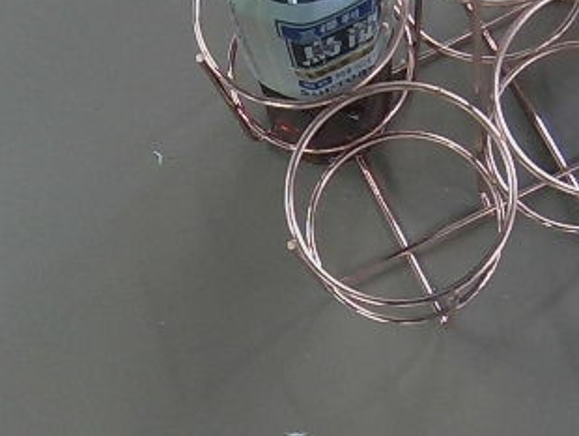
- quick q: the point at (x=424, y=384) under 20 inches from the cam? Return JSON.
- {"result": true}
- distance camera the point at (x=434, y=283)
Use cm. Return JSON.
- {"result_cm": 43.0}
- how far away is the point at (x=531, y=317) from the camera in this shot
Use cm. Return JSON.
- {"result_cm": 41.8}
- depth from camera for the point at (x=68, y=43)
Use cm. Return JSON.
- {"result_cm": 49.2}
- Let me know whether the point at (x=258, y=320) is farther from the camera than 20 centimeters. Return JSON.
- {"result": true}
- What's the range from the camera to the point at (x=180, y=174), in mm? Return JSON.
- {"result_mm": 464}
